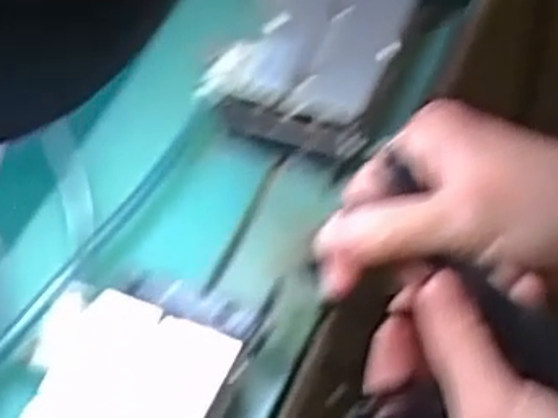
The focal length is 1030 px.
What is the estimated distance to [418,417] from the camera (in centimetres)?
36.0

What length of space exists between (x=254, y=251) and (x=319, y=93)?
0.067 metres

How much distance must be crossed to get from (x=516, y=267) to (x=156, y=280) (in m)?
0.127

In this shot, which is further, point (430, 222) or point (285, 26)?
point (285, 26)

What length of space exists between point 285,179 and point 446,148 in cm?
6.3

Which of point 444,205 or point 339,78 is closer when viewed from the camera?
point 444,205

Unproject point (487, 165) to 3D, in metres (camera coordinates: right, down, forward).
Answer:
(0.073, -0.015, 0.360)

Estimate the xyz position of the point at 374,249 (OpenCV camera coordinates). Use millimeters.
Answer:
(33, 14, 351)

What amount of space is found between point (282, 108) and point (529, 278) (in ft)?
0.372

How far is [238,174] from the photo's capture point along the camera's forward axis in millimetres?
397

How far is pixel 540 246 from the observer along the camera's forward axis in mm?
355

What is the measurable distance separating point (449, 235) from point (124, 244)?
11.9 cm

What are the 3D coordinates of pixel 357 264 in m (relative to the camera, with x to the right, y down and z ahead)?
(0.027, 0.019, 0.355)

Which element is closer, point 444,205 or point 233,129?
point 444,205

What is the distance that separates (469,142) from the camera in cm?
36.6

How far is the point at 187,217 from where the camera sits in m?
0.390

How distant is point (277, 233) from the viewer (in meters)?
0.385

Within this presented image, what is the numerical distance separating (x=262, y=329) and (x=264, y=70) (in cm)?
10.9

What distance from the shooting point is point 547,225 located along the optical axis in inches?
13.88

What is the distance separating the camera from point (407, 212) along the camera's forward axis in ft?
1.158

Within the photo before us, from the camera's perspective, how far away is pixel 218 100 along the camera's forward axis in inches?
15.70
